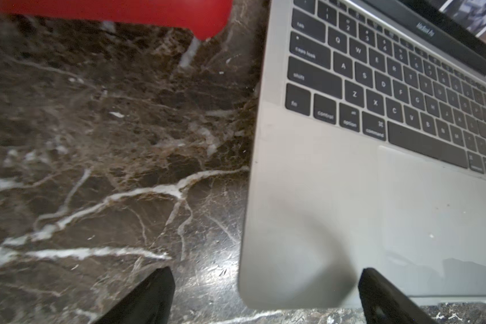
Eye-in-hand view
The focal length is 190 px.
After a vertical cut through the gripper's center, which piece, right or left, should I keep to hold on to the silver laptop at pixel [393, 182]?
right
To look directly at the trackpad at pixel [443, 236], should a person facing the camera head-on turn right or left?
left
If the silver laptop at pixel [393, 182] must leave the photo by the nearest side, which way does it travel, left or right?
right
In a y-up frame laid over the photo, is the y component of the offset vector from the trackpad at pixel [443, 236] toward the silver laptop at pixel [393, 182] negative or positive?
positive
